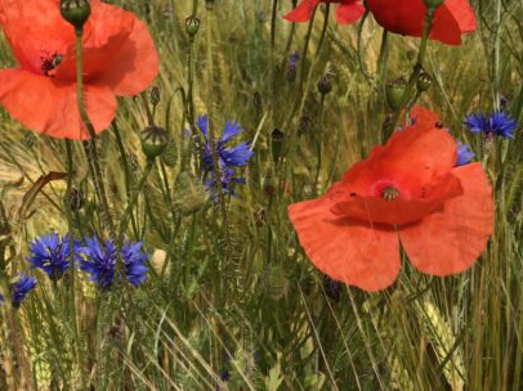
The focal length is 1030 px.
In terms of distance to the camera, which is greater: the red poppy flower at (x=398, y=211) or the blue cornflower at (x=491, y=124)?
blue cornflower
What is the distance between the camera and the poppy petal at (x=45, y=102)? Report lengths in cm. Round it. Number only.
37
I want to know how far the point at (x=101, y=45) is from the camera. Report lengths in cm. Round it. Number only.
39
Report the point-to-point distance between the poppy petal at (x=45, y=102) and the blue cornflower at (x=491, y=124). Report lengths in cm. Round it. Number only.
24
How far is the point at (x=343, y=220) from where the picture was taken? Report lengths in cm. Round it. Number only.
39
